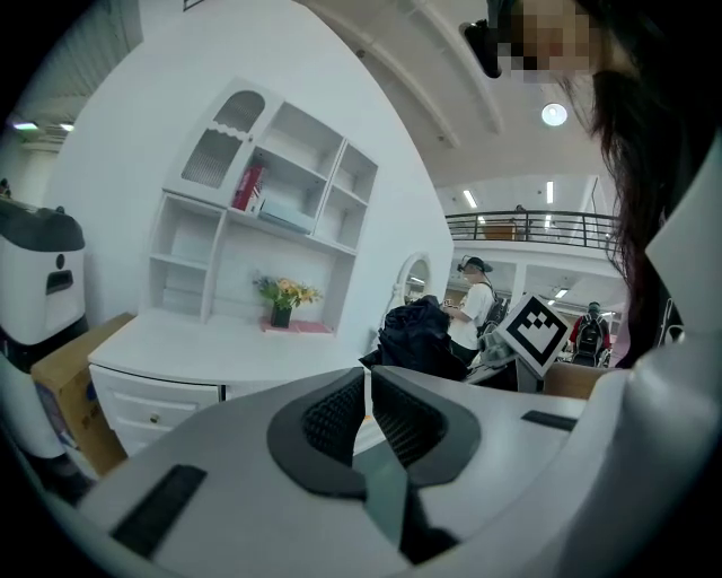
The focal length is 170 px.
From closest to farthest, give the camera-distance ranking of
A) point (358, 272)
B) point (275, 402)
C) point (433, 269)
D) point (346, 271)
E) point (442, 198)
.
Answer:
point (275, 402) < point (346, 271) < point (358, 272) < point (433, 269) < point (442, 198)

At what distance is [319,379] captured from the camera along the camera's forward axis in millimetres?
87

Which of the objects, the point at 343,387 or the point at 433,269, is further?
the point at 433,269

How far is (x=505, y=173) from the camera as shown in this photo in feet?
12.183

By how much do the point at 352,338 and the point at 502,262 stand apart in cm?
408.2

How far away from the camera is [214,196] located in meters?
0.501

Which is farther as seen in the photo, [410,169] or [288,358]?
[410,169]

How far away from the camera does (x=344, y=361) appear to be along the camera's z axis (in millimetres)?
708

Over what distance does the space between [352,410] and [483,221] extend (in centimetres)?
567.4

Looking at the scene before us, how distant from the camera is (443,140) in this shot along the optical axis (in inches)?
158.51

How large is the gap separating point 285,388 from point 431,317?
17.1 cm

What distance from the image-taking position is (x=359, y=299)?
1.378 metres

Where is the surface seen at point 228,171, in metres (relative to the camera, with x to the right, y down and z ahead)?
(-0.546, -0.465, 0.505)

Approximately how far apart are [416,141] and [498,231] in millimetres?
3695

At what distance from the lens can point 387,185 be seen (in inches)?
54.61

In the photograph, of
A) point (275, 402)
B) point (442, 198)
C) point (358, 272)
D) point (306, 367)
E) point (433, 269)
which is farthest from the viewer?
point (442, 198)

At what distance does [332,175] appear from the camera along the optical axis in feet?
2.691

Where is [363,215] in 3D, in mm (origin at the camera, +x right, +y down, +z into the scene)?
(4, -436, 1008)

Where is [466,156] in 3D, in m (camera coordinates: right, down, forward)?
(3.213, -4.021, 4.060)

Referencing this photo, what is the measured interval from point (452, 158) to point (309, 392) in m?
6.518

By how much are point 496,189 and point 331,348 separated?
6.515 metres

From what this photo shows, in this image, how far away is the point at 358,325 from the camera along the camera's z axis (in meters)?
1.421

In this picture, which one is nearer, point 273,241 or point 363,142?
point 273,241
